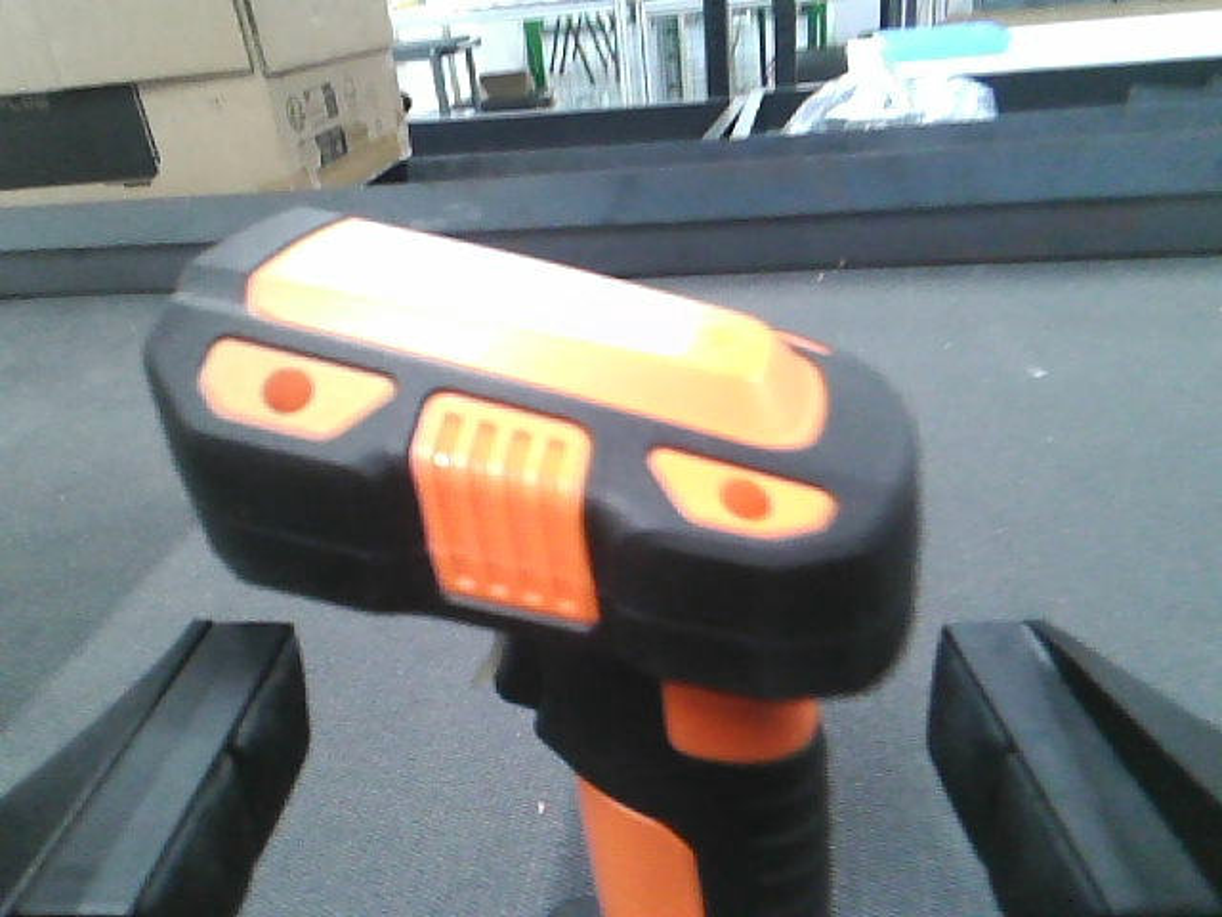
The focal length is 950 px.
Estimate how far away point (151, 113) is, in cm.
75.0
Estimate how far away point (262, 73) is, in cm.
72.7
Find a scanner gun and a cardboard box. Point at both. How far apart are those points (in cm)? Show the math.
Scanner gun: at (537, 480), depth ≈ 11.7 cm
Cardboard box: at (316, 106), depth ≈ 80.1 cm
Gap in the image plane ≈ 36.4 cm
Depth gap = 80.1 − 11.7 = 68.4 cm
Distance = √(gap in the image plane² + depth gap²) = √(36.4² + 68.4²) = 77.5 cm
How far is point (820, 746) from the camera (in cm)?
16.2
